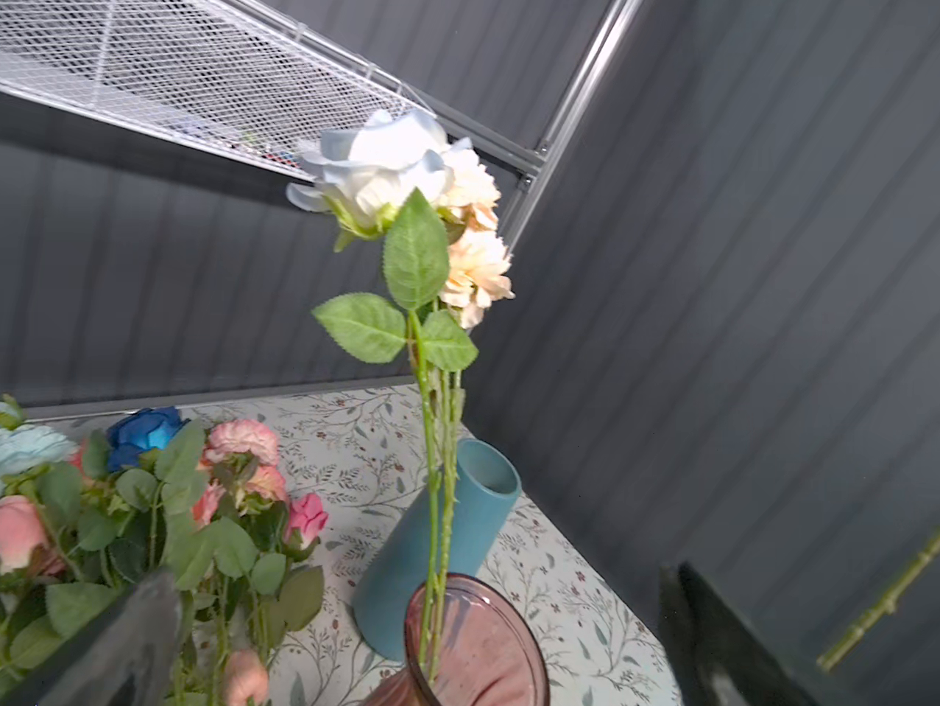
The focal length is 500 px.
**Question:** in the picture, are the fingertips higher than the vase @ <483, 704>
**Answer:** Yes.

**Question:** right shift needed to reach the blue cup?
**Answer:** no

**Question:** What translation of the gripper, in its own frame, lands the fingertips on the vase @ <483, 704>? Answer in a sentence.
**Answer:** Move the gripper 3.9 centimeters right, 26.7 centimeters down and 11.2 centimeters forward.

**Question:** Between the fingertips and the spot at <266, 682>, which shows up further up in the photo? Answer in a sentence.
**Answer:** The fingertips are further up in the photo.

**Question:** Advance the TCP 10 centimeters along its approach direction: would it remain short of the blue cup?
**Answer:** yes

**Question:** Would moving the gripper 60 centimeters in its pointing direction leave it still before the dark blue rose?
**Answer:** no

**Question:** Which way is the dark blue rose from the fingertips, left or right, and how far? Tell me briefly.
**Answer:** About 23.7 centimeters left, I think.

